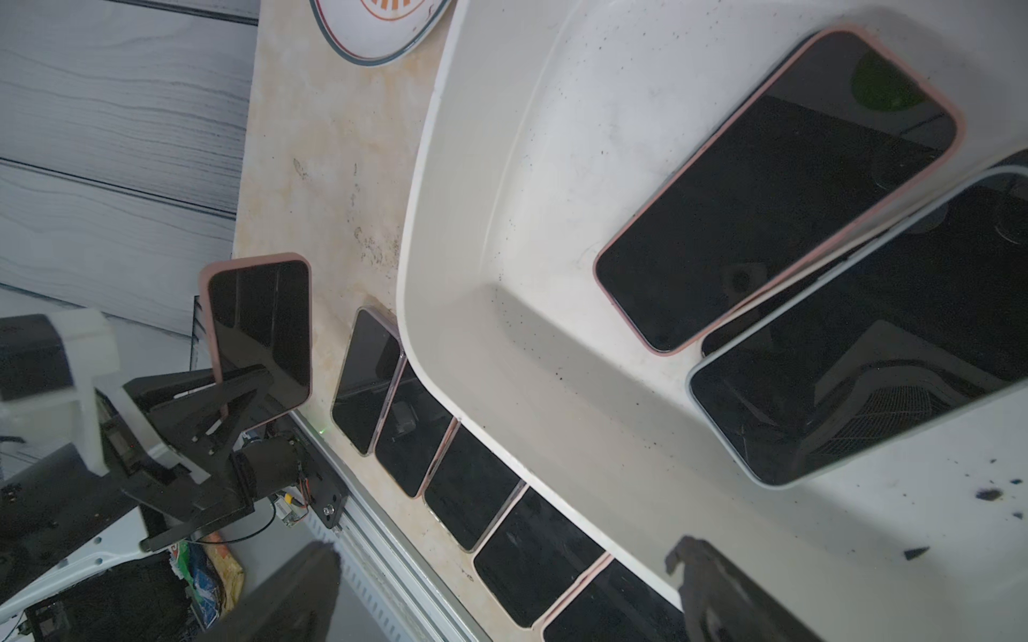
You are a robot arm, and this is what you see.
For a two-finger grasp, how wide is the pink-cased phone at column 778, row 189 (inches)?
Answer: About 3.0 inches.
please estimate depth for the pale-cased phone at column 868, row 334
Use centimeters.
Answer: About 16.4 centimeters.
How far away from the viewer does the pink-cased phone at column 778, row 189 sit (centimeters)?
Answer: About 17.2 centimeters.
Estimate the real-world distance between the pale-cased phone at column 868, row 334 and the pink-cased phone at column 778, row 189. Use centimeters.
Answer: About 7.4 centimeters.
